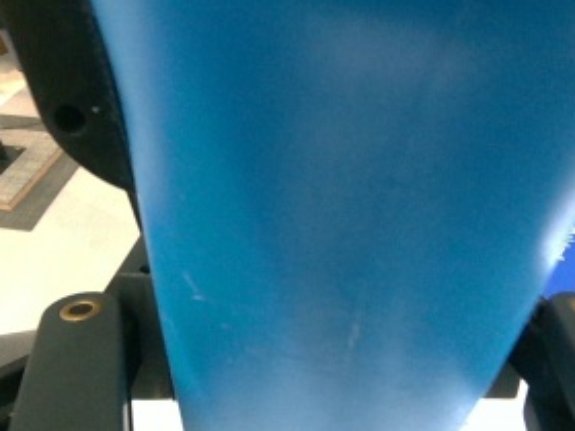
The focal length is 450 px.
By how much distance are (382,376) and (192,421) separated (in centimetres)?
3.6

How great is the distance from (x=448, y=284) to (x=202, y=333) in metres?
0.038

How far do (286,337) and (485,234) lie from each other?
0.111 feet

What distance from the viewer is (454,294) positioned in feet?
0.226

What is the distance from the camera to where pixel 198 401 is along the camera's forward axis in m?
0.075

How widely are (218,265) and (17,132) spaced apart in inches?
89.55

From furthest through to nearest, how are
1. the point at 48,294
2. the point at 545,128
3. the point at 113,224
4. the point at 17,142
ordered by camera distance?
1. the point at 17,142
2. the point at 113,224
3. the point at 48,294
4. the point at 545,128

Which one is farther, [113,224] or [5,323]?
[113,224]

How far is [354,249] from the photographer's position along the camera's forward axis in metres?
0.062

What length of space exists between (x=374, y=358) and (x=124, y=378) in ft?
0.131

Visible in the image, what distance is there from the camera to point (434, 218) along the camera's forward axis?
0.198 ft

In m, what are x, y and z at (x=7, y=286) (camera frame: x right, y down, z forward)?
(-0.832, 0.211, 1.281)

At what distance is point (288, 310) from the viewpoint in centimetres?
6.9

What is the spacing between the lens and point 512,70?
0.052 meters

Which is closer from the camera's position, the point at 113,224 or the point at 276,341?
the point at 276,341

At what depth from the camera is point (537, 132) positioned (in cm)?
5.6

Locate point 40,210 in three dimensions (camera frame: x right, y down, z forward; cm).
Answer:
(-88.6, -1.8, 154.8)

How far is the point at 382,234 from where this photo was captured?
0.200ft

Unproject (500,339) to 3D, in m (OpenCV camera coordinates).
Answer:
(0.031, 0.018, 0.067)

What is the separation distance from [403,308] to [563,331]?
0.026m

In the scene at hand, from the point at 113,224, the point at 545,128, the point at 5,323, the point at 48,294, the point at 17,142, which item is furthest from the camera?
the point at 17,142

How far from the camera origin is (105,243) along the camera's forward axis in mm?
1436

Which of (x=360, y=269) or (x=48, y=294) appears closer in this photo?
(x=360, y=269)
